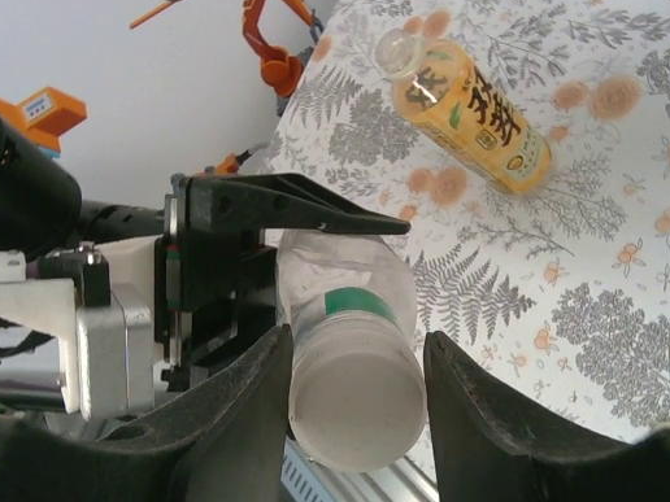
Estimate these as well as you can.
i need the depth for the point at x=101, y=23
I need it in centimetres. 69
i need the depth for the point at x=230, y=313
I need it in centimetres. 28
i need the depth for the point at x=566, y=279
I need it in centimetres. 42
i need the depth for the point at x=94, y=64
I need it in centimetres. 70
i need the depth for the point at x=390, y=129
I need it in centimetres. 63
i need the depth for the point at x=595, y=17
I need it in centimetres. 47
